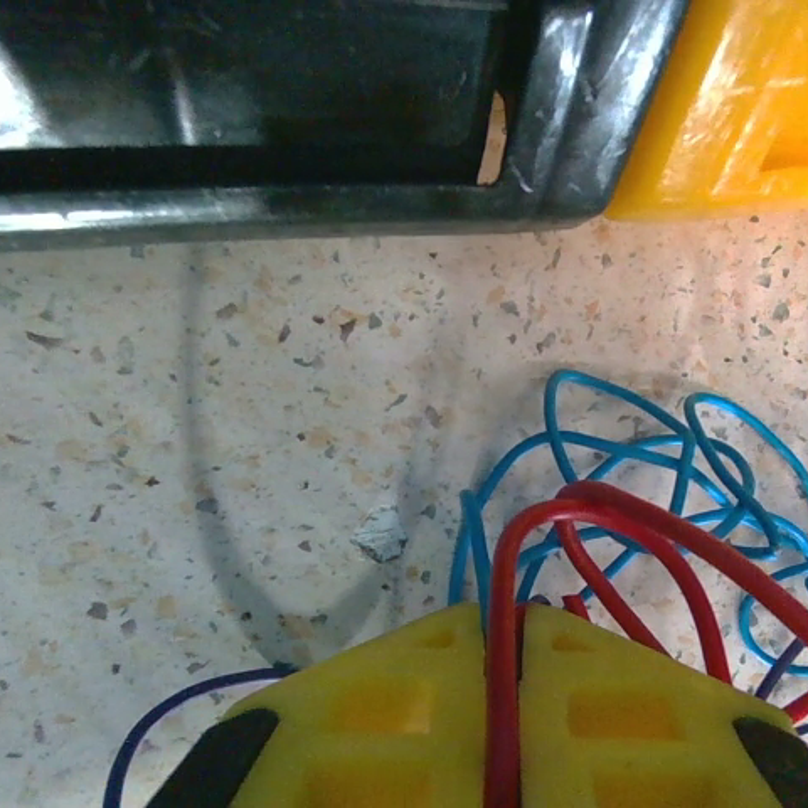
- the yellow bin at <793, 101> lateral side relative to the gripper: Right
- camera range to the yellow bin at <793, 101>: 0.070 m
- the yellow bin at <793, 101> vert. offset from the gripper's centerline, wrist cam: 0.070 m up
